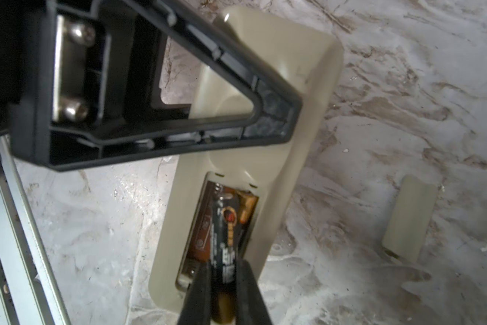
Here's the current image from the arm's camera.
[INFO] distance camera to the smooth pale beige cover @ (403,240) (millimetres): 176
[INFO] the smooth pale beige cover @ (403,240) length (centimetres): 5
